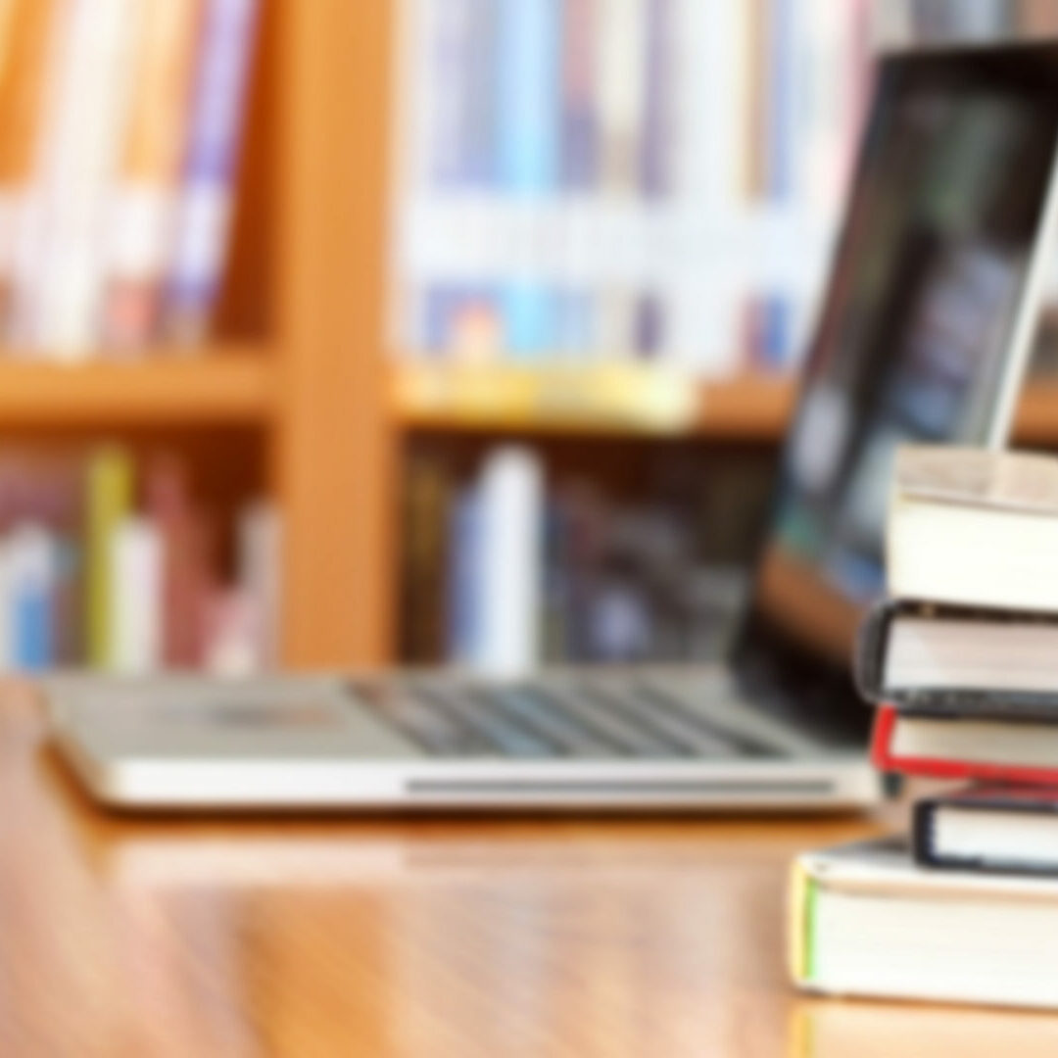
- the laptop keyboard at (553, 719) depth value: 4.2 feet
